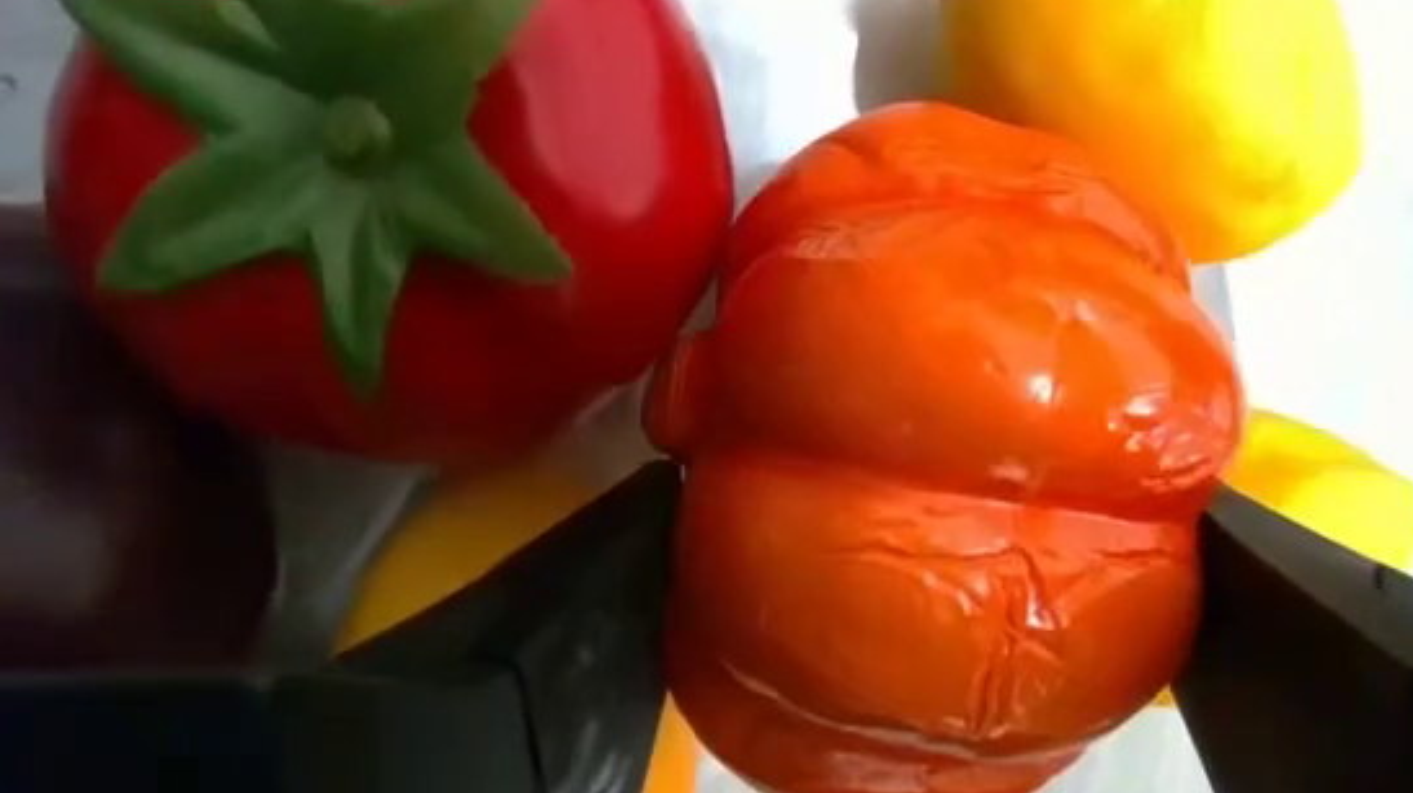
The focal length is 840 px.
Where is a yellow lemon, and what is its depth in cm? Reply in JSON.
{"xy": [1158, 42], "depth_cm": 9.7}
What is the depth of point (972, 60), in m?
0.107
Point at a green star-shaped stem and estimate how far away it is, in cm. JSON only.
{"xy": [355, 182], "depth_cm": 7.4}
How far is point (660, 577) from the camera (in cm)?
8.8
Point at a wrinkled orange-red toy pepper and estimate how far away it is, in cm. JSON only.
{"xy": [936, 572], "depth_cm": 7.1}
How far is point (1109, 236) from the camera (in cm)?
8.3
